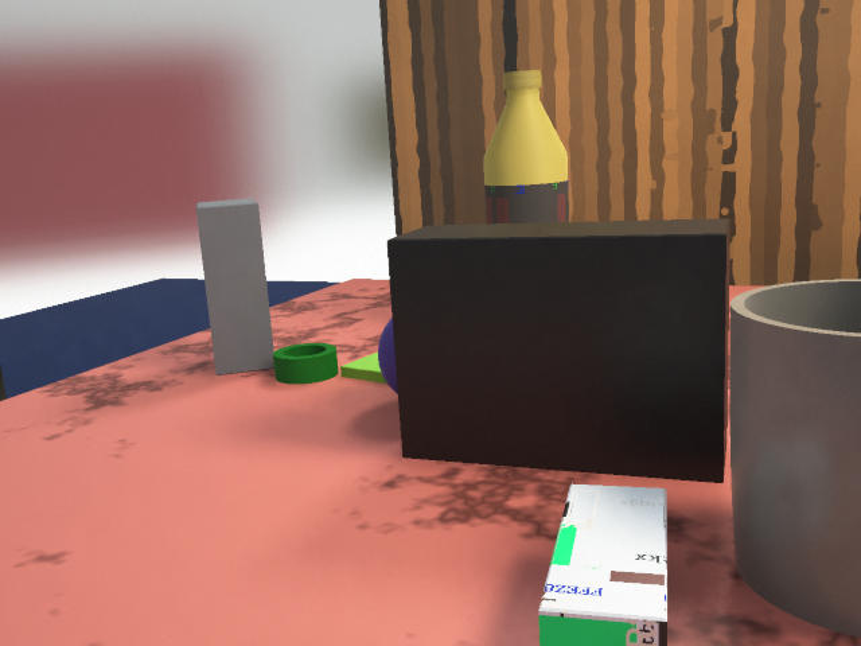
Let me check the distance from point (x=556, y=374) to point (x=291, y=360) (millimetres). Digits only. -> 252
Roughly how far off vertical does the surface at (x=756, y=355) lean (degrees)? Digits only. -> 0
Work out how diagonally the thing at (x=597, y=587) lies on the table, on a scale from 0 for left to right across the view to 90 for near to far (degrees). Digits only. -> 75
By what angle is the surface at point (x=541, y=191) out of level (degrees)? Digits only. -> 90
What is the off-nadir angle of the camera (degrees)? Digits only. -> 77
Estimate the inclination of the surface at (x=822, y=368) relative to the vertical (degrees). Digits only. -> 0
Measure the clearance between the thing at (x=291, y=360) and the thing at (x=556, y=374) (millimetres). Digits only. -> 134
